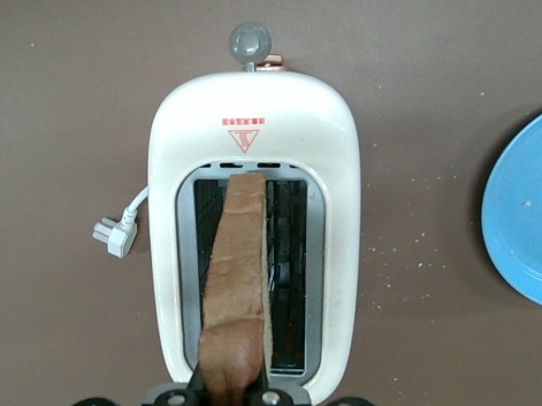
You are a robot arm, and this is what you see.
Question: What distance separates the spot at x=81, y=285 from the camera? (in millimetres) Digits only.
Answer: 462

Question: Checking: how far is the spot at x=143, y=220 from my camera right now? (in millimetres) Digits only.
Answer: 437

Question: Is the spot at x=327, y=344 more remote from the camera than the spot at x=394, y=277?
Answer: no

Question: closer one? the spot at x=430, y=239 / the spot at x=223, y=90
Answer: spot at x=223, y=90

